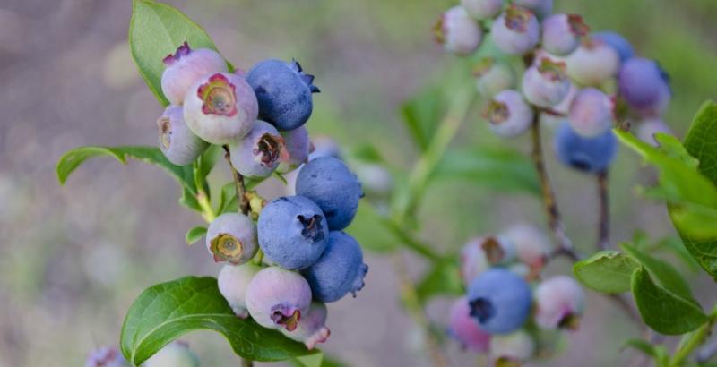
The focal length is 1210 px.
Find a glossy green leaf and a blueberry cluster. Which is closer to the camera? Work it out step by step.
Glossy green leaf: pixel (490, 169), depth ~ 34.8 cm
Blueberry cluster: pixel (284, 220), depth ~ 21.2 cm
Comparison: 21.2 < 34.8
Closer: blueberry cluster
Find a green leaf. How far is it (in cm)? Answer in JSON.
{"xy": [122, 157], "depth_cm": 23.2}
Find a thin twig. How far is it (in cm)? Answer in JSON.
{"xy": [603, 211], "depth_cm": 30.4}
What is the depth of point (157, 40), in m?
0.233
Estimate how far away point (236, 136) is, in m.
0.213
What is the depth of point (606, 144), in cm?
30.2
